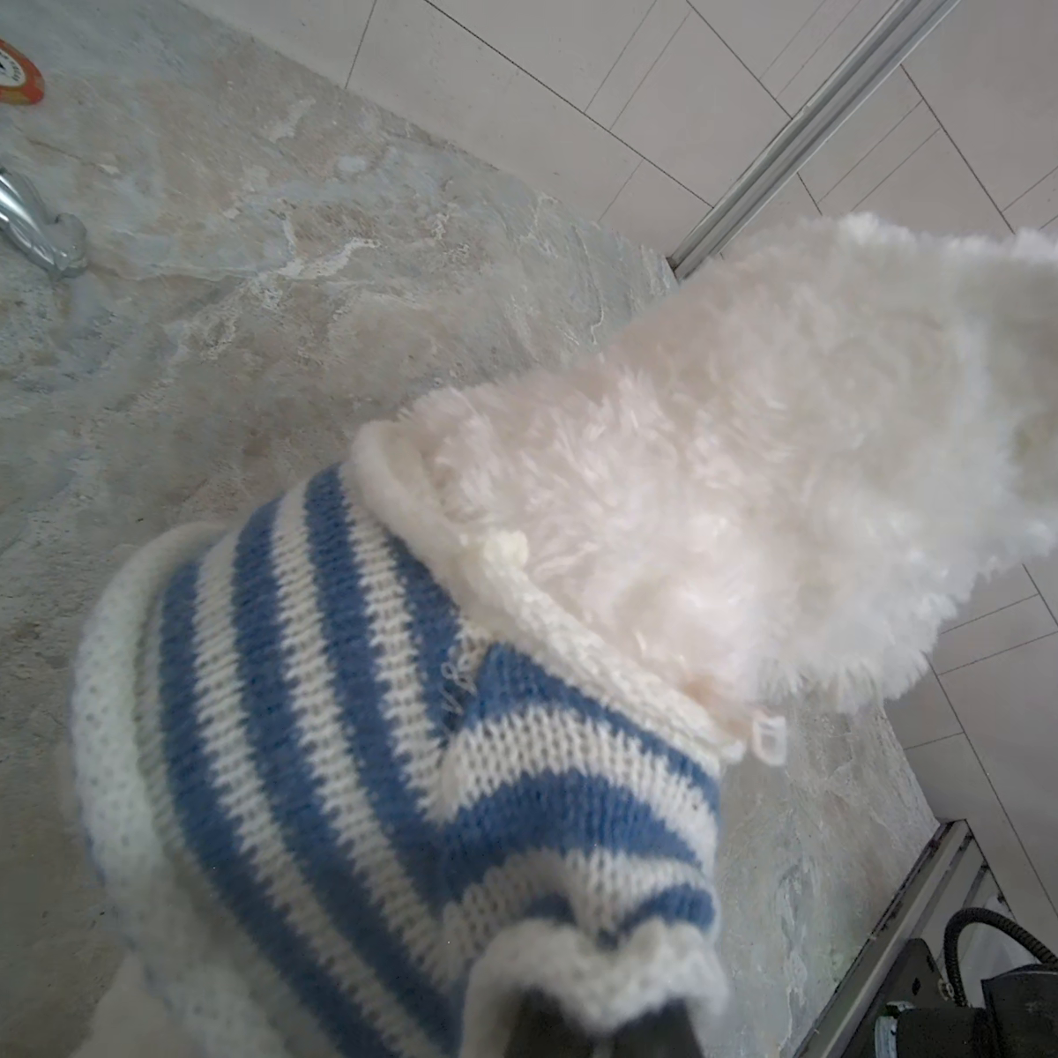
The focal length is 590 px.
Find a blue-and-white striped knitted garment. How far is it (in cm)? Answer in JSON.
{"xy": [420, 824], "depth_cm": 8.4}
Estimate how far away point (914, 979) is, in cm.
43.5
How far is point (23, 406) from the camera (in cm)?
23.3
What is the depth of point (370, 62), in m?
0.488
